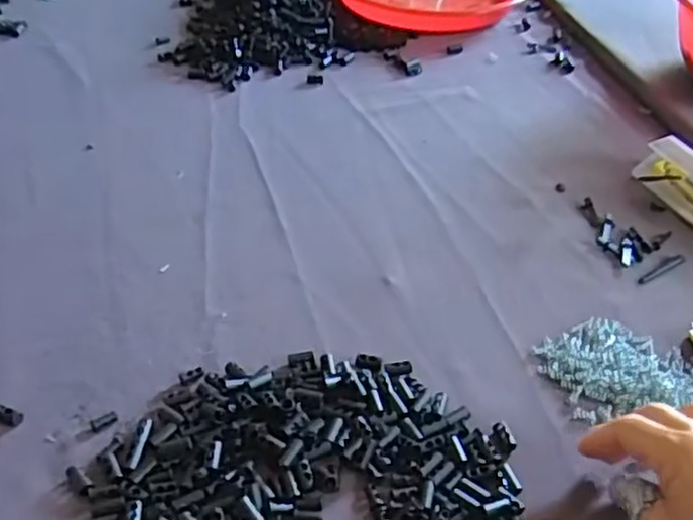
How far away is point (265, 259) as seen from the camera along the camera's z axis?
580 mm

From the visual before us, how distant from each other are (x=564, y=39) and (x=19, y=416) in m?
0.745

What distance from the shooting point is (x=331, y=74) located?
83.0 centimetres

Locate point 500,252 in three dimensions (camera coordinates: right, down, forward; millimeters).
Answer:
(124, -6, 585)

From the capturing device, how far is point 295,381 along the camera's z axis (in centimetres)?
46.8

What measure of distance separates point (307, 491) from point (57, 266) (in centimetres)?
29.6

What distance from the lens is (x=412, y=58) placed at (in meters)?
0.857

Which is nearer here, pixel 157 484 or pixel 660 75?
pixel 157 484

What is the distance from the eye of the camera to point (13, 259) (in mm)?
589

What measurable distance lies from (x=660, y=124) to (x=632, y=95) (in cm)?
5.9

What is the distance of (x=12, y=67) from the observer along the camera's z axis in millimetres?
849

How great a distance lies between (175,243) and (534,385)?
30.4 cm

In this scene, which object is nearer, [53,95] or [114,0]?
[53,95]

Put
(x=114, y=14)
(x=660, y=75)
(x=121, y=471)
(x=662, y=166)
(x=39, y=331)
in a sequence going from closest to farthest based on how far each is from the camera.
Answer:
(x=121, y=471) → (x=39, y=331) → (x=662, y=166) → (x=660, y=75) → (x=114, y=14)

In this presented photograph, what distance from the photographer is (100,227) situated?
61.7 cm

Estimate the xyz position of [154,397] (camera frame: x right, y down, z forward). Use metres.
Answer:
(-0.123, 0.089, 0.467)

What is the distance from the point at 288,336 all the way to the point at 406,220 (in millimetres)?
168

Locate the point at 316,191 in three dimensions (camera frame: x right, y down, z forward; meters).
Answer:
(-0.026, -0.059, 0.654)

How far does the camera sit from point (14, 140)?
72.4 centimetres

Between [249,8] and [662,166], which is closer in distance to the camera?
[662,166]

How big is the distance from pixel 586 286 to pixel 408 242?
0.145 meters

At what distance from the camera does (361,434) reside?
436 mm

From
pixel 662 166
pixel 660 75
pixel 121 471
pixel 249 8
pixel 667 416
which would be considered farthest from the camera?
pixel 249 8
